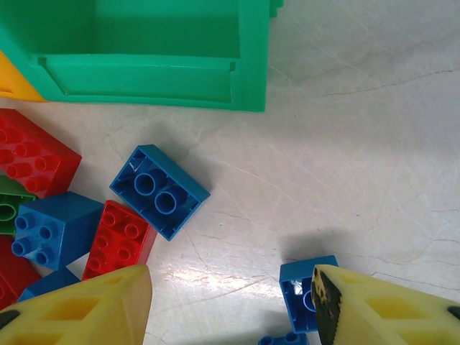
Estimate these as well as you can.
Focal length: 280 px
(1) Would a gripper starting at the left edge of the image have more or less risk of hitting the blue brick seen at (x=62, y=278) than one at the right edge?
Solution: More
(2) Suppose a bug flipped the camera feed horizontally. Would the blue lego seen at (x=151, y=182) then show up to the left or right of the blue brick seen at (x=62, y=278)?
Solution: Left
